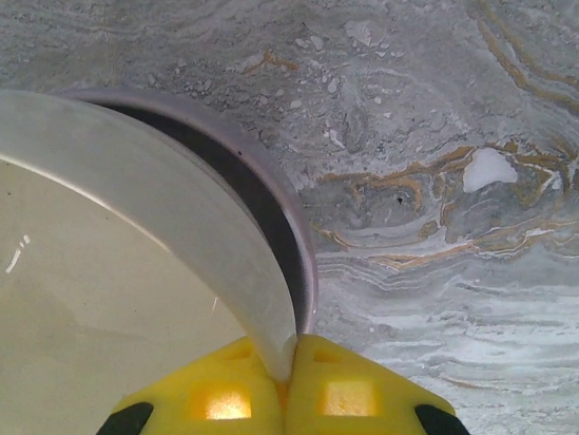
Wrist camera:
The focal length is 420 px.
Query: Based on this photo, what's the distance between the cream bowl near (72, 269) and the lilac bowl near (262, 201)?
Result: about 7.1 cm
Query: Based on this photo, what's the distance between the point at (340, 356) and the point at (516, 245)?
Result: about 13.6 cm
Query: Based on this photo, what's the distance between the point at (248, 48) and the point at (373, 21)?
Result: about 4.7 cm
Query: Based on this photo, what's the distance between the point at (137, 246) and the point at (278, 107)?
Result: about 7.7 cm
Query: For this image, is the camera closer to the point at (278, 107) or not, when compared with the cream bowl near (72, 269)? Write 1 for yes and 0 for no.
Result: 0
